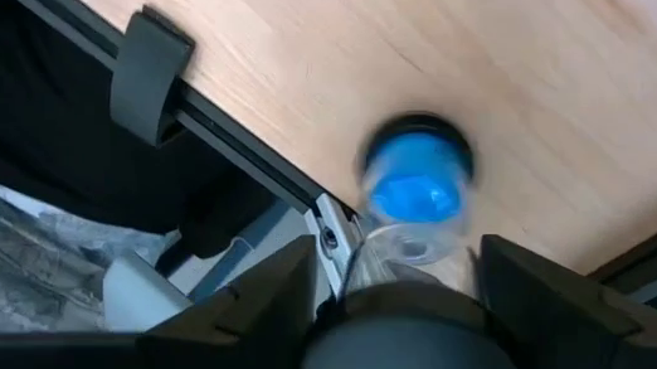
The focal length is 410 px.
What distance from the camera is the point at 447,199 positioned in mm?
134

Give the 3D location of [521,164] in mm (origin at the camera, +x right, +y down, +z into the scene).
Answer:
(76, -8, 155)

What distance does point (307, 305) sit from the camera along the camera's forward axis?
9.5cm

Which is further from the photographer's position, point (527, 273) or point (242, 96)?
point (242, 96)

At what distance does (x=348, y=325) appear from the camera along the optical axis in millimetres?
66

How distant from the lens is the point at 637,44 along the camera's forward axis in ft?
0.401

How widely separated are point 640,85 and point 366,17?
9.6 centimetres

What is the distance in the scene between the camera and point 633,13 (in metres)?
0.118

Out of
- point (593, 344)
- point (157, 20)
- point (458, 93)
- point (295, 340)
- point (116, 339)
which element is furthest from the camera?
point (157, 20)

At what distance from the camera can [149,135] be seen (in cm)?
20.2

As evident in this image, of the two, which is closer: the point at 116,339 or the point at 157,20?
the point at 116,339

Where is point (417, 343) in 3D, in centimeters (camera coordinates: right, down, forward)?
(1.4, 2.4, 6.2)

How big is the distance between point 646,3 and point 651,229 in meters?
0.088

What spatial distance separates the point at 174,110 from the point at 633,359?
0.189 meters

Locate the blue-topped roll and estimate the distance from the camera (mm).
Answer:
(418, 185), 135 mm

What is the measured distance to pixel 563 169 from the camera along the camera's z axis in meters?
0.151

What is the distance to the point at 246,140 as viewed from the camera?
7.46 inches
